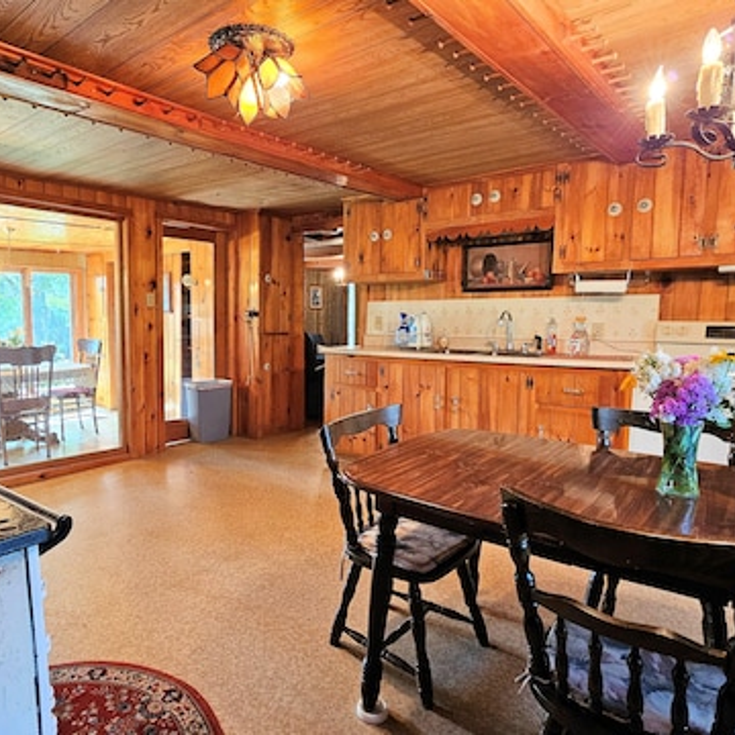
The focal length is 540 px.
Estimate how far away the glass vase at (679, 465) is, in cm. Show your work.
Endpoints: (681, 424), (677, 498)
Real span: about 19.9 cm
Span in the image = sqrt((681 - 677)^2 + (498 - 424)^2) = 74 px
Distance = focal length * real span / span in the image = 540 * 19.9 / 74 = 145.2 cm
